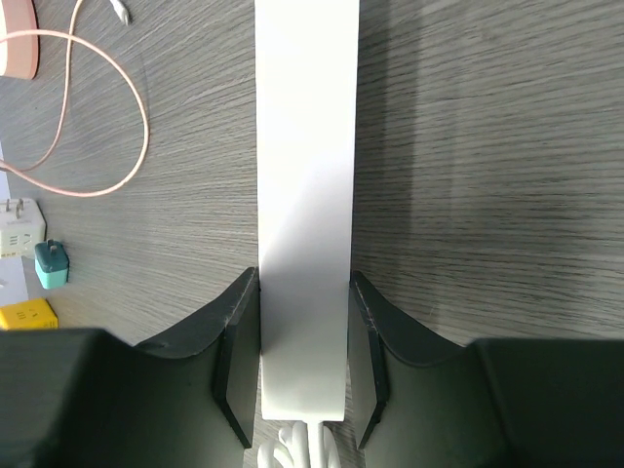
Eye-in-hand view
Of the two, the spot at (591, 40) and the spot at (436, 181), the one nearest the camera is the spot at (591, 40).
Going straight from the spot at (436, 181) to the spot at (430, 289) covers 0.041m.
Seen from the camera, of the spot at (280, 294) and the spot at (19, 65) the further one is the spot at (19, 65).
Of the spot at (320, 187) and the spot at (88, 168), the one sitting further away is the spot at (88, 168).
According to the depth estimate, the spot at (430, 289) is 0.148m from the camera.
